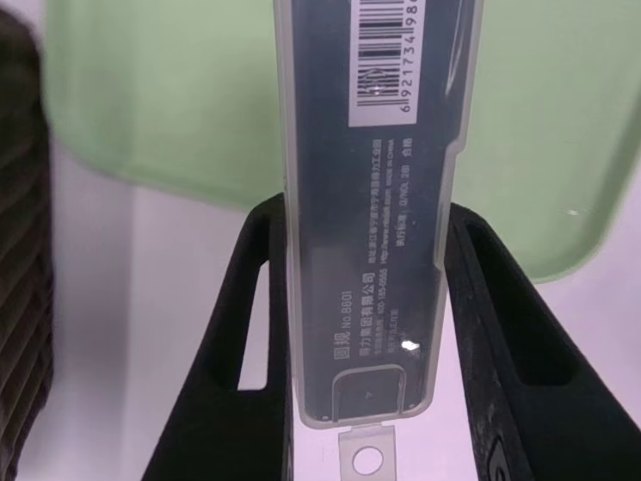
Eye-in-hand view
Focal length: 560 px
the spot at x=176, y=469 depth:
0.08 m
depth to the spot at x=561, y=209:
0.25 m
more remote of the spot at x=511, y=438 and the spot at x=7, y=471:
the spot at x=7, y=471
the spot at x=77, y=354 depth (from camera):
0.34 m
measured depth of the spot at x=266, y=410:
0.09 m
the spot at x=561, y=209 ↔ the spot at x=249, y=94 distance:
0.15 m
the spot at x=249, y=94 z-depth:
0.26 m
spatial distance the spot at x=511, y=438 to the spot at x=266, y=410:
0.04 m
